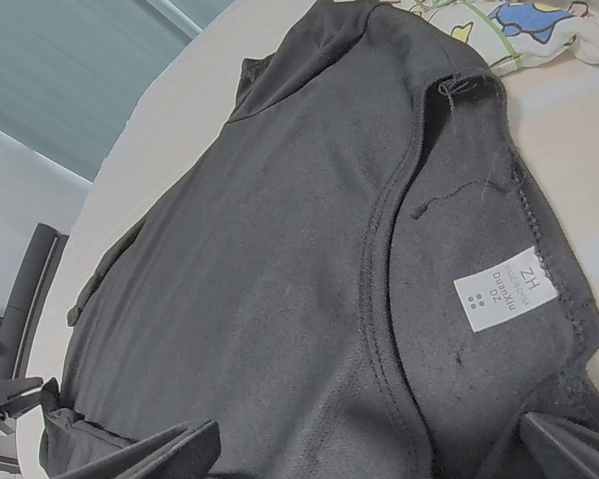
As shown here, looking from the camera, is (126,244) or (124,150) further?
(124,150)

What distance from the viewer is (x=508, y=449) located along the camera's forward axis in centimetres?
7.4

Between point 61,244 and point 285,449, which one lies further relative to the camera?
point 61,244

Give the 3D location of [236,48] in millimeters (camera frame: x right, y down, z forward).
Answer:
(-118, -331, 540)

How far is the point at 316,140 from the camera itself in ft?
0.677

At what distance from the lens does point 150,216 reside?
0.378 m

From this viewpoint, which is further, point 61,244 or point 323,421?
point 61,244

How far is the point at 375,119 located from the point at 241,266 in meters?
0.117

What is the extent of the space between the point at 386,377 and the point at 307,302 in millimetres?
55

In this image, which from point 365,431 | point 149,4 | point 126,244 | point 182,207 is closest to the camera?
point 365,431

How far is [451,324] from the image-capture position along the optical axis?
0.104m

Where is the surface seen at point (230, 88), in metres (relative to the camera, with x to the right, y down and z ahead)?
(-0.096, -0.200, 0.427)

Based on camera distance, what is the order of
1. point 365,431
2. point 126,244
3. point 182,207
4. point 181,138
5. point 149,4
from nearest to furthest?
point 365,431
point 182,207
point 126,244
point 181,138
point 149,4

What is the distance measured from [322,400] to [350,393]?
0.045ft

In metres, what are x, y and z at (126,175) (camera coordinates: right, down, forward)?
(-0.373, -0.136, 0.683)

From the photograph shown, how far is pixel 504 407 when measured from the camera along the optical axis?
79mm

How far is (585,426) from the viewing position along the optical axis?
62 mm

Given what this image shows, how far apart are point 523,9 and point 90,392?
1.547 feet

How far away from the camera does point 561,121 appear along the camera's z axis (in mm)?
105

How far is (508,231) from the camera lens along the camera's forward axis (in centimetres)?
10.3

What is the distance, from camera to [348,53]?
0.227m

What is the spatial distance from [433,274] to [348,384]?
0.177 feet

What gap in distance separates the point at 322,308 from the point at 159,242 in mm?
236
